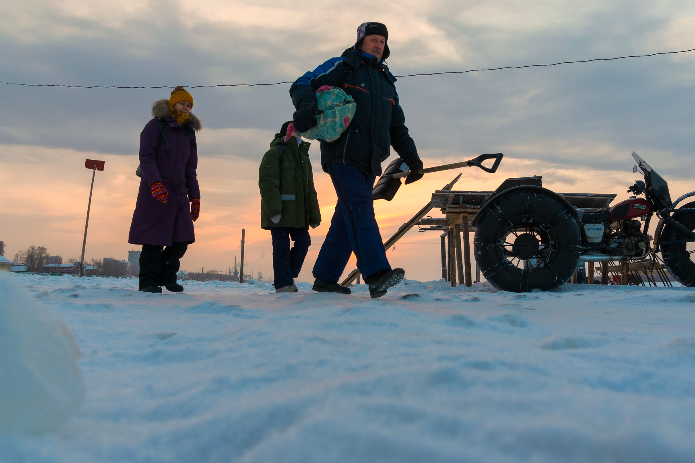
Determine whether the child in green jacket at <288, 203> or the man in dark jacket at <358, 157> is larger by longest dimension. the man in dark jacket
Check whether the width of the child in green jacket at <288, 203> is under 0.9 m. yes
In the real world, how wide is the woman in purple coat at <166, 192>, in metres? Looks like 0.43 m.
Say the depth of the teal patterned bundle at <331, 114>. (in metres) I'd estimate 3.32 m.
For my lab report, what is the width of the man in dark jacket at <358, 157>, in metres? Somewhere near 0.61 m.
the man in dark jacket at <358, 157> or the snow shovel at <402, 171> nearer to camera I'd say the man in dark jacket.
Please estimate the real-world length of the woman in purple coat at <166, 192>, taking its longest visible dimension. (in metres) 1.49 m.
